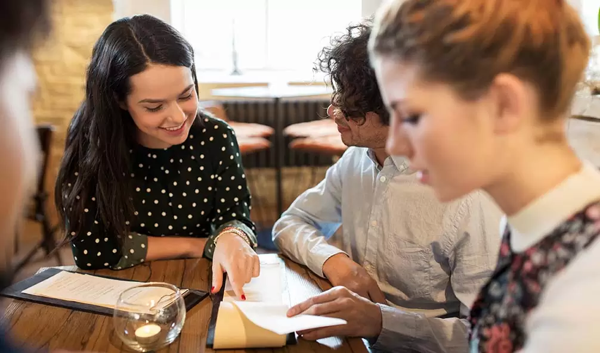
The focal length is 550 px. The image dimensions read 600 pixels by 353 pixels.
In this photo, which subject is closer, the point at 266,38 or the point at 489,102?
the point at 489,102

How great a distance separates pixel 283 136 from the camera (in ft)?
13.7

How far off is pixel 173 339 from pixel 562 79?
78 centimetres

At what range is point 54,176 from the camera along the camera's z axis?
3.71 meters

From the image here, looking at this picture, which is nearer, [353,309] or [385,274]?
[353,309]

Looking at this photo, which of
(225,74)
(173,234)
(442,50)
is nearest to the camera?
(442,50)

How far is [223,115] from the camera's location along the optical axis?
11.1ft

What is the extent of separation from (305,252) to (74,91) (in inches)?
112

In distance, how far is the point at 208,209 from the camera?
165 cm

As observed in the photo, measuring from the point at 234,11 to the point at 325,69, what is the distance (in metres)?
3.30

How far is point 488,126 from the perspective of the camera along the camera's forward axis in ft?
1.98

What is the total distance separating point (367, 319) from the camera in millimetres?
1089

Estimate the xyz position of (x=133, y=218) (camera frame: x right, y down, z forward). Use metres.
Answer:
(-0.47, 0.12, 1.54)

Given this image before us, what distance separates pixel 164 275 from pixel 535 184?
94cm

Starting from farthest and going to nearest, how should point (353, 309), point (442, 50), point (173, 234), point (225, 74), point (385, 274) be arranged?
point (225, 74) > point (173, 234) > point (385, 274) > point (353, 309) > point (442, 50)

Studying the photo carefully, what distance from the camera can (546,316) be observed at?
566mm

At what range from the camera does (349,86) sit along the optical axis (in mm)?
1332

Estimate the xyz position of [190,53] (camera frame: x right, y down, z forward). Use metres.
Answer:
(-0.30, -0.34, 1.52)

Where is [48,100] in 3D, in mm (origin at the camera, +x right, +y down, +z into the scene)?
(-1682, -509, 3646)

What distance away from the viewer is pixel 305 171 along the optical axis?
452 centimetres

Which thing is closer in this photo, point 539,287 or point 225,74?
point 539,287

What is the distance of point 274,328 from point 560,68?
648 millimetres

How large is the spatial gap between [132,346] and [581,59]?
85 centimetres
